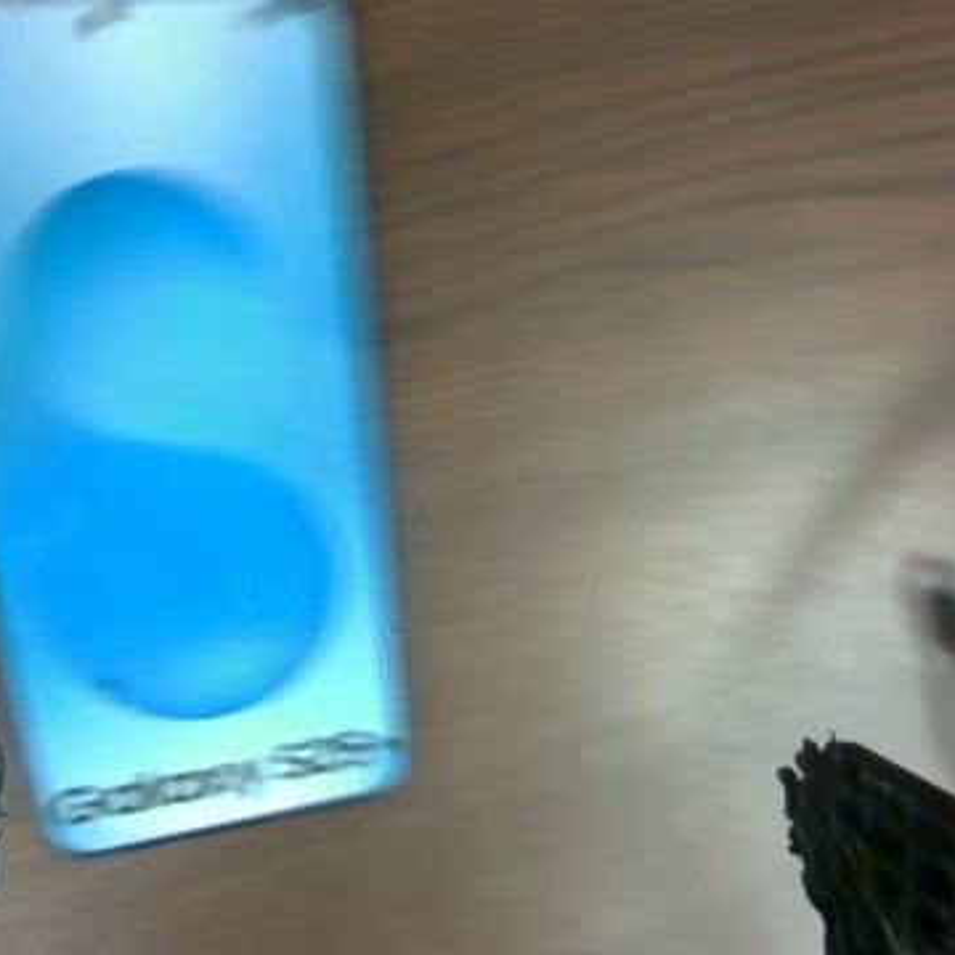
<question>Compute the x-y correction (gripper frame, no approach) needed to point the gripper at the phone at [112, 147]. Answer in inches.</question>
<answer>Left: 2.0 inches; up: 2.3 inches</answer>
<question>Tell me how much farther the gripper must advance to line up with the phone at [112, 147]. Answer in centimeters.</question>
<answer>8.5 centimeters</answer>
